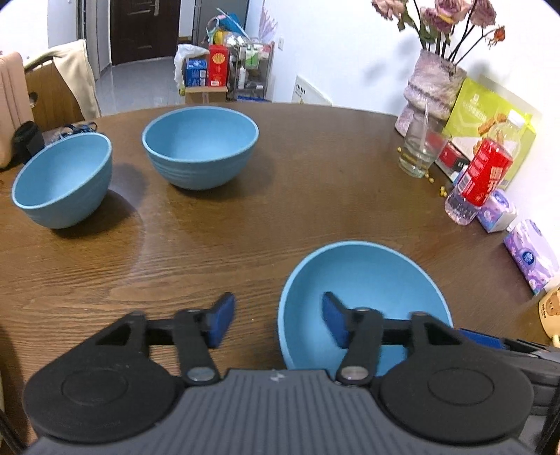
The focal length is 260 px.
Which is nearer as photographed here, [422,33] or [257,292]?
[257,292]

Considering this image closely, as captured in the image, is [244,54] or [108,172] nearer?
[108,172]

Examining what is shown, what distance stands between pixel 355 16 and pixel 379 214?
96.2cm

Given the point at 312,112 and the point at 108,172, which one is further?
the point at 312,112

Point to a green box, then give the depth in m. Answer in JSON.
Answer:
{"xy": [490, 118], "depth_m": 0.373}

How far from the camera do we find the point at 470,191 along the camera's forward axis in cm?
34.7

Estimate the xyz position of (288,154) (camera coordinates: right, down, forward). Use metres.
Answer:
(0.015, -0.132, 0.424)

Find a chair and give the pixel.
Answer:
(53,87)

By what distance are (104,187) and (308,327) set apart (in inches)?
10.82

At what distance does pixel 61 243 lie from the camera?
0.241 metres

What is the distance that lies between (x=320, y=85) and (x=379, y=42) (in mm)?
468

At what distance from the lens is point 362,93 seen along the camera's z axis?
86.5 cm

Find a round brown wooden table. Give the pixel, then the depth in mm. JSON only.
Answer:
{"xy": [280, 209], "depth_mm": 336}

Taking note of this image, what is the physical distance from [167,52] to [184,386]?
4.919 m

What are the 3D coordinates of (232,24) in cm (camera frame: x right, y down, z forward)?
(-42.6, -191.8, 180.4)

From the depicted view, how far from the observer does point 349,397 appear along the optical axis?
0.050m

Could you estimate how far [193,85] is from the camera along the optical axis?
1568mm

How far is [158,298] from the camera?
23.0 cm

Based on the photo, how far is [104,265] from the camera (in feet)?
0.786

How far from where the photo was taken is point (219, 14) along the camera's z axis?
193.9 cm
